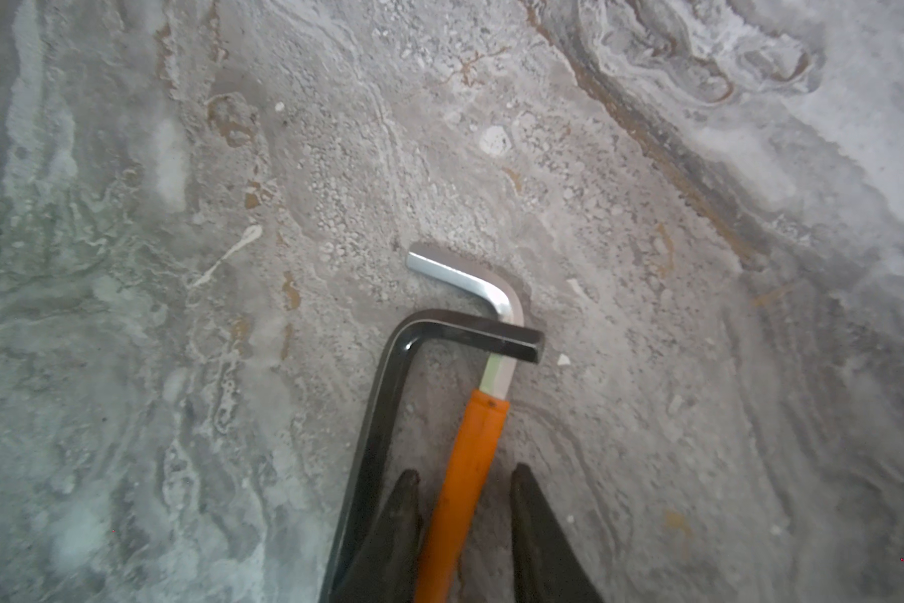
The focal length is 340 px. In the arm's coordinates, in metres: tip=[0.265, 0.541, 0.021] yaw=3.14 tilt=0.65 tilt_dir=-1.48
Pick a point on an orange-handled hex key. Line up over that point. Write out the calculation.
Orange-handled hex key: at (485, 417)
Spot straight below the gripper: (455, 487)
Error right in the picture ≈ 0.009 m
Error up in the picture ≈ 0.019 m
Picture right, in the arm's axes = (cos(yaw), sin(yaw)) = (cos(3.14), sin(3.14)) = (-1.000, 0.002)
Picture up, in the arm's axes = (-sin(yaw), cos(yaw)) = (-0.002, -1.000)
Move = error right * picture right + error up * picture up = 0.009 * (-1.000, 0.002) + 0.019 * (-0.002, -1.000) = (-0.009, -0.019) m
Target = tip + move = (0.265, 0.541) + (-0.009, -0.019) = (0.256, 0.522) m
Length of the move = sqrt((-0.009)^2 + (-0.019)^2) = 0.021 m
Lined up before the move (within 0.02 m)? 0.021 >= 0.02, so no
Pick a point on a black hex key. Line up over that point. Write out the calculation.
Black hex key: at (385, 391)
Spot straight below the gripper: (455, 487)
Error right in the picture ≈ -0.020 m
Error up in the picture ≈ 0.025 m
Picture right, in the arm's axes = (cos(yaw), sin(yaw)) = (cos(3.14), sin(3.14)) = (-1.000, 0.002)
Picture up, in the arm's axes = (-sin(yaw), cos(yaw)) = (-0.002, -1.000)
Move = error right * picture right + error up * picture up = -0.020 * (-1.000, 0.002) + 0.025 * (-0.002, -1.000) = (0.020, -0.025) m
Target = tip + move = (0.265, 0.541) + (0.020, -0.025) = (0.285, 0.516) m
Length of the move = sqrt(0.020^2 + (-0.025)^2) = 0.032 m
Lined up before the move (within 0.02 m)? 0.032 >= 0.02, so no
